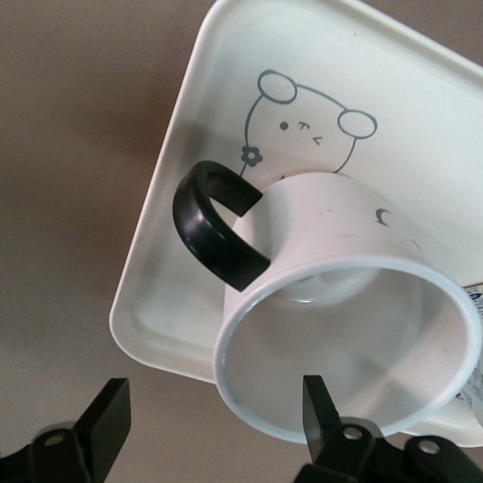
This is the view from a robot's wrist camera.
Closer to the gripper's fingertips: the black handle at (x=219, y=249) or the tray at (x=297, y=86)? the black handle
With the black handle at (x=219, y=249) as the goal, is the required motion of the cup at (x=335, y=296) to the left or to the right in the image? left
Approaching the cup at (x=335, y=296): gripper up or down in frame? up
Against the cup at (x=335, y=296), is the black handle at (x=219, y=249) nearer to or farther from the camera? Reply closer or farther. closer
